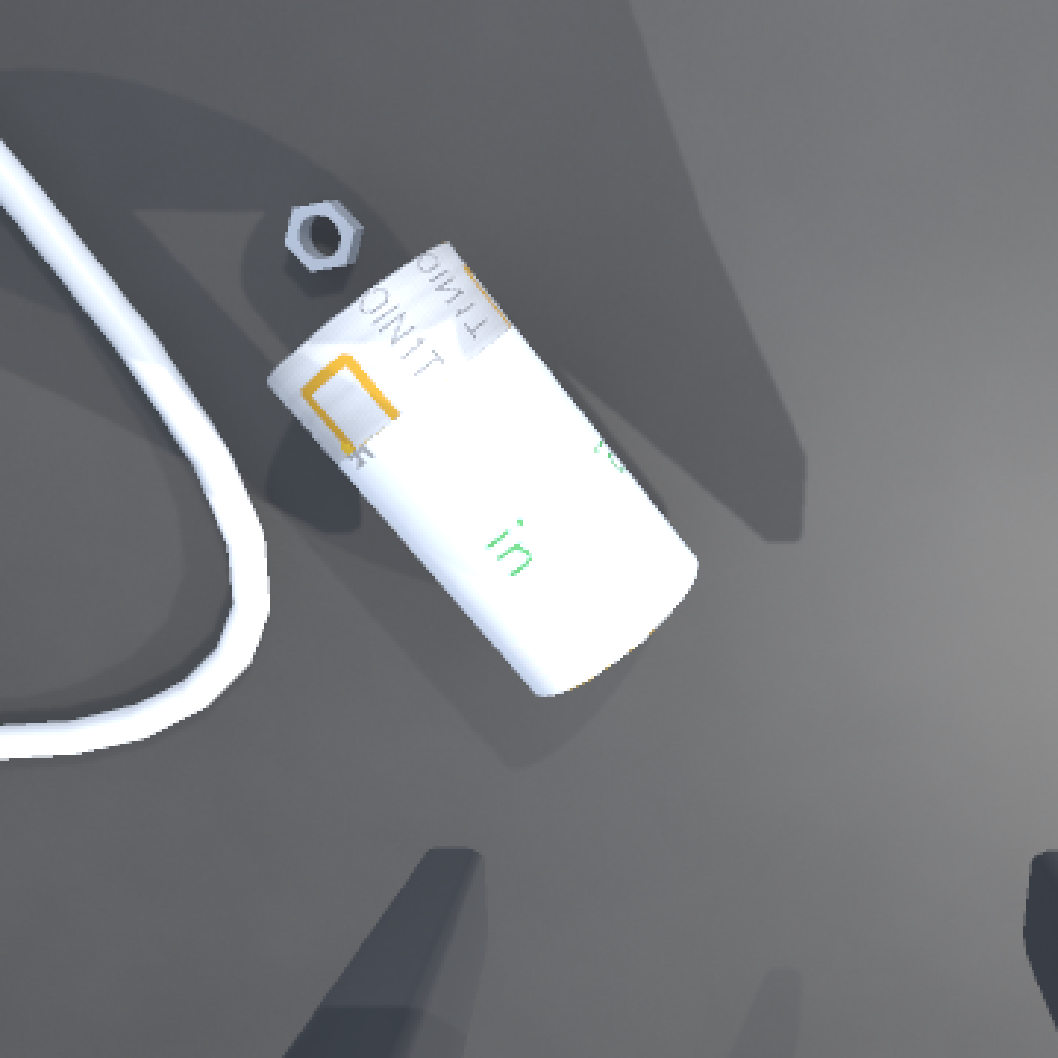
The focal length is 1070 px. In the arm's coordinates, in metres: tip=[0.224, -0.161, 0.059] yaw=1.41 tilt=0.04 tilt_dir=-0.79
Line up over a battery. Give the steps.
Battery: pixel (489, 471)
Going straight down, the gripper lands at: (737, 650)
Error right in the picture ≈ -0.036 m
Error up in the picture ≈ 0.041 m
Picture right, in the arm's axes = (cos(yaw), sin(yaw)) = (cos(1.41), sin(1.41)) = (0.160, 0.987)
Picture up, in the arm's axes = (-sin(yaw), cos(yaw)) = (-0.987, 0.160)
Move = error right · picture right + error up · picture up = -0.036 · (0.160, 0.987) + 0.041 · (-0.987, 0.160) = (-0.046, -0.029) m
New position = tip + move = (0.224, -0.161) + (-0.046, -0.029) = (0.178, -0.190) m
Distance to move = √((-0.046)² + (-0.029)²) = 0.054 m
Lined up before moving (within 0.02 m)? 0.054 ≥ 0.02, so no
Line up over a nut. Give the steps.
Nut: pixel (304, 242)
Going straight down, the gripper lands at: (737, 650)
Error right in the picture ≈ -0.069 m
Error up in the picture ≈ 0.070 m
Picture right, in the arm's axes = (cos(yaw), sin(yaw)) = (cos(1.41), sin(1.41)) = (0.160, 0.987)
Picture up, in the arm's axes = (-sin(yaw), cos(yaw)) = (-0.987, 0.160)
Move = error right · picture right + error up · picture up = -0.069 · (0.160, 0.987) + 0.070 · (-0.987, 0.160) = (-0.080, -0.057) m
New position = tip + move = (0.224, -0.161) + (-0.080, -0.057) = (0.144, -0.218) m
Distance to move = √((-0.080)² + (-0.057)²) = 0.098 m
Lined up before moving (within 0.02 m)? 0.098 ≥ 0.02, so no
